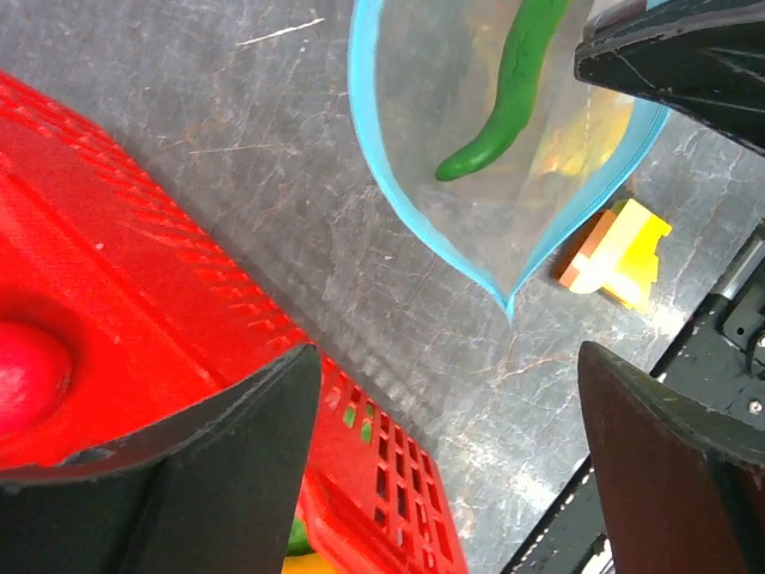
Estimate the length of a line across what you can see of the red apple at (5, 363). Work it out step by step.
True size ≈ 7.5 cm
Endpoints: (5, 322), (5, 432)
Apparent size = 432 - 322 = 110 px
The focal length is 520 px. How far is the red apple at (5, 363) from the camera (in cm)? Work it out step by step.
Depth = focal length × true size / apparent size = 520 × 7.5 / 110 = 35.5 cm
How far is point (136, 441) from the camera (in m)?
0.080
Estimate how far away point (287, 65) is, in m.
0.392
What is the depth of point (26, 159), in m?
0.225
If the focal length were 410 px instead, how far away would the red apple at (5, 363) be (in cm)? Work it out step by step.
Depth = focal length × true size / apparent size = 410 × 7.5 / 110 = 28.0 cm
